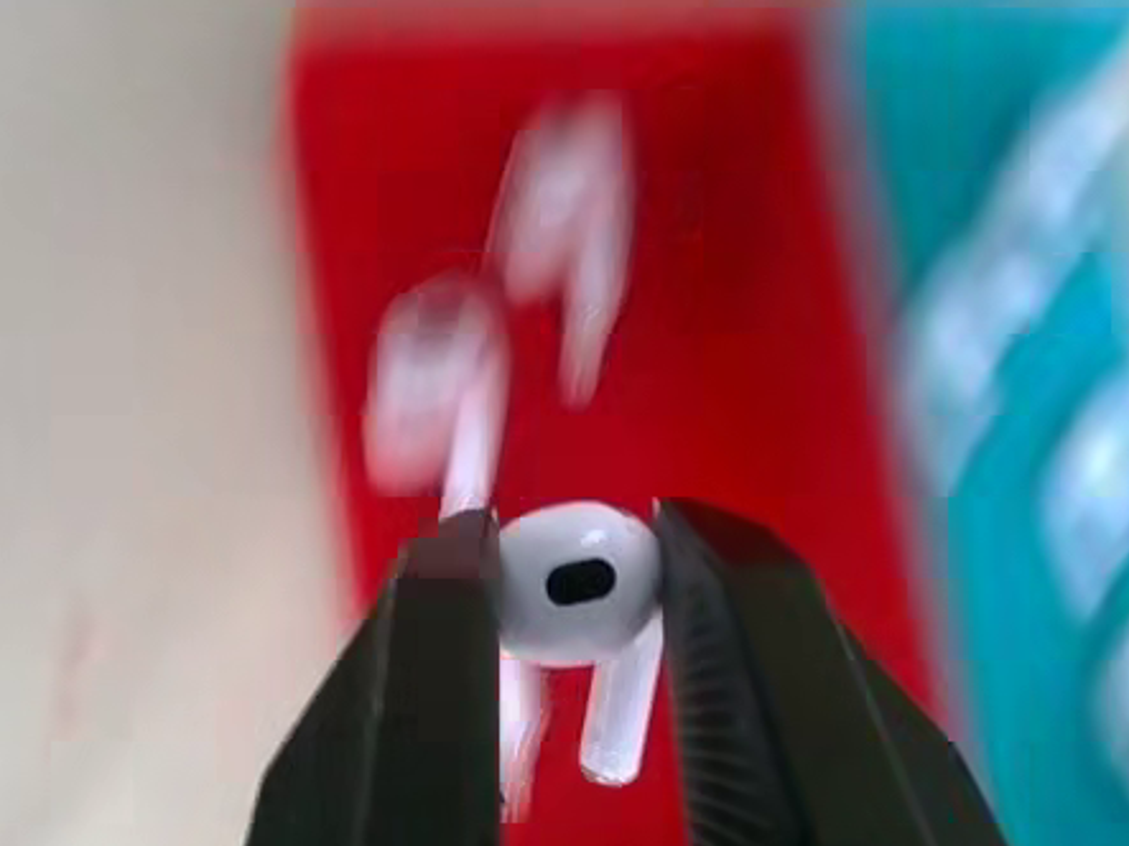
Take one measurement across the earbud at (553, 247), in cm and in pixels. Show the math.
Real size ≈ 2.2 cm
Edges: (490, 242), (627, 254)
Size in pixels = √((627 − 490)² + (254 − 242)²) = 138 px
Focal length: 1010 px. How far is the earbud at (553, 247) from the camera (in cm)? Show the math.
Depth = focal length × real size ÷ size in pixels = 1010 × 2.2 ÷ 138 = 16.1 cm
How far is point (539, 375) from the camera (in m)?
0.164
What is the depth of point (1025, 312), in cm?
17.2
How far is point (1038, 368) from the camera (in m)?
0.174
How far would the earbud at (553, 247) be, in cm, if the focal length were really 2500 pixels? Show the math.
Depth = focal length × real size ÷ size in pixels = 2500 × 2.2 ÷ 138 = 39.9 cm
